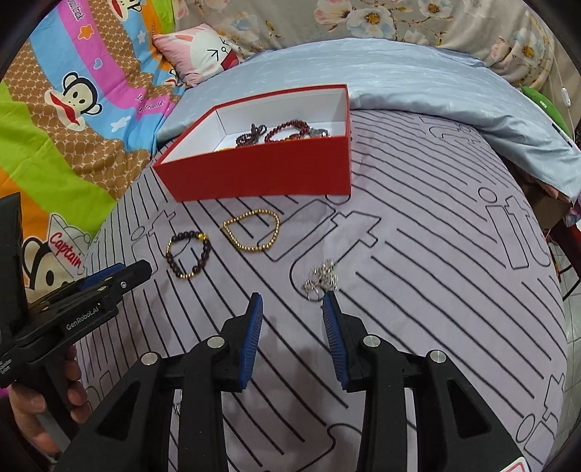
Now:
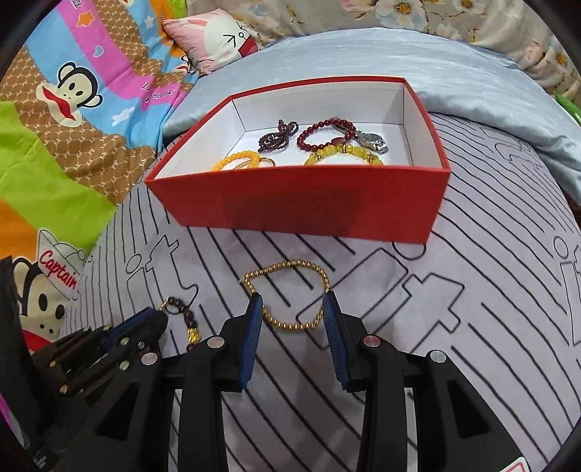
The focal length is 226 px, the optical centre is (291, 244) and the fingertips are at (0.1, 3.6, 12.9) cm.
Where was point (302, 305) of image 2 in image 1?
[261, 236]
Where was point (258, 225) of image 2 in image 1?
[234, 194]
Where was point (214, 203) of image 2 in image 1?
[202, 179]
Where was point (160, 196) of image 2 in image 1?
[163, 178]
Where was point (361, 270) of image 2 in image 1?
[302, 212]
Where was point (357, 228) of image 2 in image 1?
[300, 188]
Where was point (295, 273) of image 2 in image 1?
[257, 218]
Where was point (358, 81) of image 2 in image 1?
[312, 89]
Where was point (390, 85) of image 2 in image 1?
[335, 90]
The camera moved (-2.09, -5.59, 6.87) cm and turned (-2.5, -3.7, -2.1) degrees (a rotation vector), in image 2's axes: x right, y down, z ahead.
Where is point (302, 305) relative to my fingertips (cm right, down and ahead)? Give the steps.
Same point in image 1: (261, 236)
Lens distortion: small
With the camera's turn undone = (261, 236) rotated by (2.5, 3.7, 2.1) degrees = (276, 225)
Disparity in y = 225 − 305 = -80 px
Pixels from centre = 225 − 244 = -19 px
Depth = (focal length × move down − pixels from centre × move ahead) ÷ disparity = (226 × (-5.59) − (-19) × 6.87) ÷ (-80) = (-1263.34 − (-130.53)) ÷ (-80) = -1132.81 ÷ (-80) = 14.2 cm
Right of the camera = (x − centre x) × depth ÷ focal length = (302 − 291) × 14.2 ÷ 226 = 0.7 cm
Down from the camera = (y − centre y) × depth ÷ focal length = (305 − 244) × 14.2 ÷ 226 = 3.8 cm
From the fingertips = (right, down, depth) − fingertips = (0.7, 3.8, 14.2) − (0.1, 3.6, 12.9) = (0.6, 0.2, 1.3) cm
Between the fingers? maybe
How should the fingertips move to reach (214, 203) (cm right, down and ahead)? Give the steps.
Same point in image 1: (202, 179)
Lens distortion: too large to triangulate
Depth by eye ≈ 16.4 cm
Right of the camera ≈ -6.0 cm
Down from the camera ≈ -3.1 cm
From the fingertips = (right, down, depth) − fingertips = (-6.0, -3.1, 16.4) − (0.1, 3.6, 12.9) = (-6.1, -6.7, 3.5) cm
Between the fingers? no
